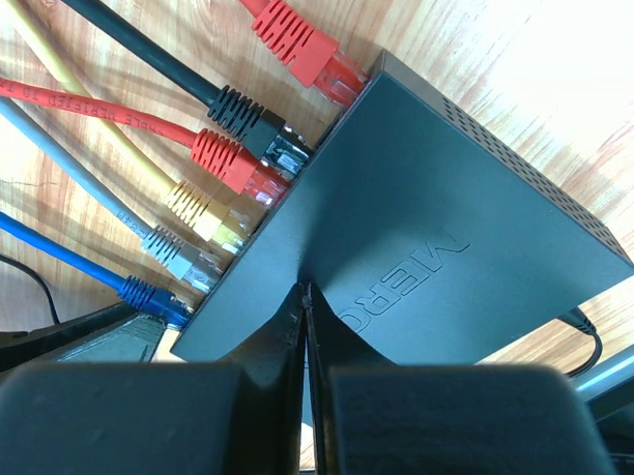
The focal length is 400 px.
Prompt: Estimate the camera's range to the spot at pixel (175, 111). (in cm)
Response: Seen from the camera, the spot at pixel (175, 111) lies at a depth of 14.2 centimeters.

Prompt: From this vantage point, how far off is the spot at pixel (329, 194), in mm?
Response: The spot at pixel (329, 194) sits 123 millimeters from the camera.

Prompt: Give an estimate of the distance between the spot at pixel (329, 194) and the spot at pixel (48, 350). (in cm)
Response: The distance from the spot at pixel (329, 194) to the spot at pixel (48, 350) is 16.7 centimeters.

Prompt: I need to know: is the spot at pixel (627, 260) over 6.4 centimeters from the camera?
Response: Yes.

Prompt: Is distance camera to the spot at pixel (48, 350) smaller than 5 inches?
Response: No.

